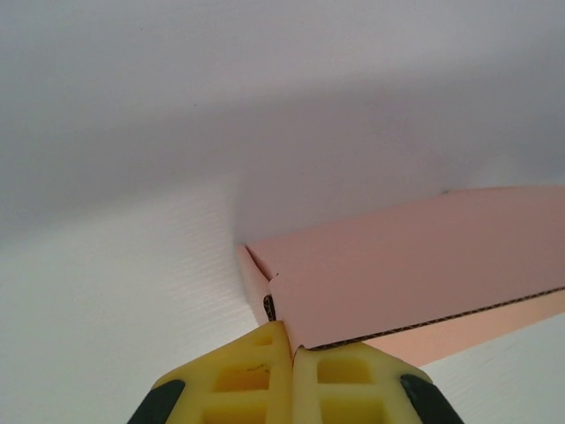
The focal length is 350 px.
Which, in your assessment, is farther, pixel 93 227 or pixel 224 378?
pixel 93 227

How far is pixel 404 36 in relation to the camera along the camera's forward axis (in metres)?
0.229

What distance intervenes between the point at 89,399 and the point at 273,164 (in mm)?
168

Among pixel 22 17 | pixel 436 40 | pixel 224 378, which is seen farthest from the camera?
pixel 436 40

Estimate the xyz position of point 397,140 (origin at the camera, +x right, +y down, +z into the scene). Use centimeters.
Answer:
(7.7, -4.7, 22.8)

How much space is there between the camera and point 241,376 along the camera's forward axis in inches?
2.79

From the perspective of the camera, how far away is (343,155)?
220 mm

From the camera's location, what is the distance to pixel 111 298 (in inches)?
7.54

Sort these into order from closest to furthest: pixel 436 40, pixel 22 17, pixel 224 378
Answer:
pixel 224 378, pixel 22 17, pixel 436 40

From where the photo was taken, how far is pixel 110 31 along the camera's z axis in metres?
0.192

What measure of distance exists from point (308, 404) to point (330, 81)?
0.199 meters

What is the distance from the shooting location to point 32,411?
0.183m

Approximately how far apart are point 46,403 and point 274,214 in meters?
0.162

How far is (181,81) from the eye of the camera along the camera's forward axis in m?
0.200

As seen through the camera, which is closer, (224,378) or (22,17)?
(224,378)

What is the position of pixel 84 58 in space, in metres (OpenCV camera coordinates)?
(-0.108, -0.085, 0.189)

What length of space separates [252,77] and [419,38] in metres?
0.119

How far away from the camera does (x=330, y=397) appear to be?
0.199 ft

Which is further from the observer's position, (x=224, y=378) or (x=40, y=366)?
(x=40, y=366)

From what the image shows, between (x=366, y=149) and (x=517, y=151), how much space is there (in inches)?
4.63

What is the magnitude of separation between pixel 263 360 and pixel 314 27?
0.207m

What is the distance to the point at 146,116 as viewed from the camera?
0.643 ft

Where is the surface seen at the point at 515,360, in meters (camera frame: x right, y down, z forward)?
(0.169, 0.107, 0.246)
